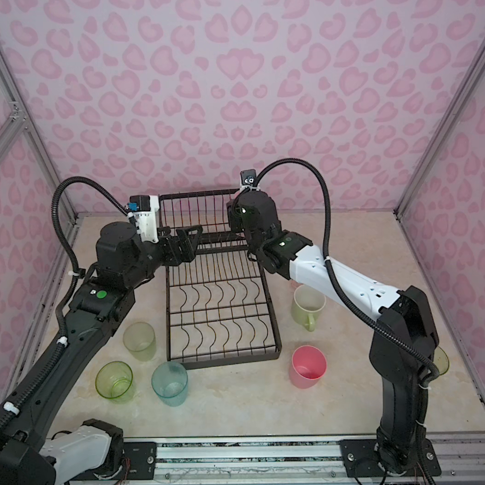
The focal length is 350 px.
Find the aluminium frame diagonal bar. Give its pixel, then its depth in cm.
(14, 127), 88.6 cm
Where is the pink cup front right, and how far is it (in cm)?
(308, 364), 85.9 cm
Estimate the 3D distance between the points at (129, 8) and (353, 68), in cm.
56.8
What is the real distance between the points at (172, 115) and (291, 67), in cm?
34.4
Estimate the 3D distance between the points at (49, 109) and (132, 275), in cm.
65.0
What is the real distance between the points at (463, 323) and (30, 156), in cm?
134.1
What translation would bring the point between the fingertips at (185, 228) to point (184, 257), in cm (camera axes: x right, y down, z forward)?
0.6, 5.9, -7.5
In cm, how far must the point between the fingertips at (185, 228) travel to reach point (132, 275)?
18.6
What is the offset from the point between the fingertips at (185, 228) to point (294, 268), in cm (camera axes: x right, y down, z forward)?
20.8, 7.6, -12.9
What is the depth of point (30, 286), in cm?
102.3
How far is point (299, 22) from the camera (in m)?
0.821
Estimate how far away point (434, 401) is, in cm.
82.8
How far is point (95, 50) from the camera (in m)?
0.855
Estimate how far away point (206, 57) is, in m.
0.876
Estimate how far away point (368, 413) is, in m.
0.811
